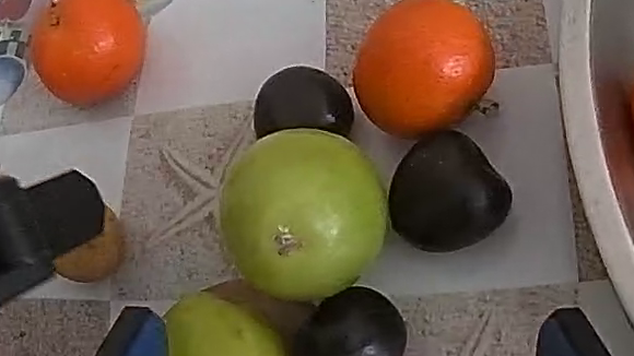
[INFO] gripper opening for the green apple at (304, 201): 36mm
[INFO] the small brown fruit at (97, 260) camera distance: 179mm
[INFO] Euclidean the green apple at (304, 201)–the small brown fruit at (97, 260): 79mm
